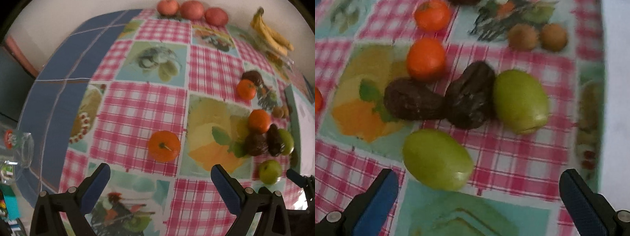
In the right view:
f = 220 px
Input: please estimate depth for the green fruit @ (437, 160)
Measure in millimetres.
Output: 135 millimetres
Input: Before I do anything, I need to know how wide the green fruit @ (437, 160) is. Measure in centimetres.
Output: 5.1 centimetres
